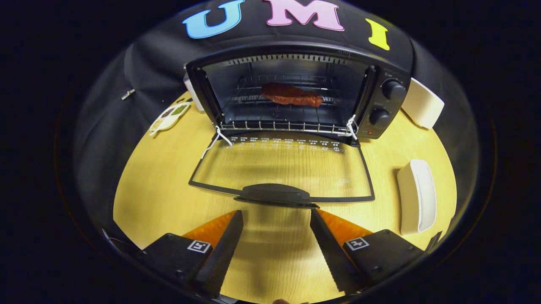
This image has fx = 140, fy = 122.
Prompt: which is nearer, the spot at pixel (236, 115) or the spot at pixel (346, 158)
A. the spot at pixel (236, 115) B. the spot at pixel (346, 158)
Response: B

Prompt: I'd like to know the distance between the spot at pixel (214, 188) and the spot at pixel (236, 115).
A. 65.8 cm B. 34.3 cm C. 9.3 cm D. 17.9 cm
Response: D

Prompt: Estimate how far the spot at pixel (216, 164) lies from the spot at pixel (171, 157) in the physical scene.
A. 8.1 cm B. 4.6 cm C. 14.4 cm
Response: C

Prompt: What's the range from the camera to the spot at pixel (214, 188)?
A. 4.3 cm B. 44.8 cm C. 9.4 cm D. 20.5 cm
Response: D

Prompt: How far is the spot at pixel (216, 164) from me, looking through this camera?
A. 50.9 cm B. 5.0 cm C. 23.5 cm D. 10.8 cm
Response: C

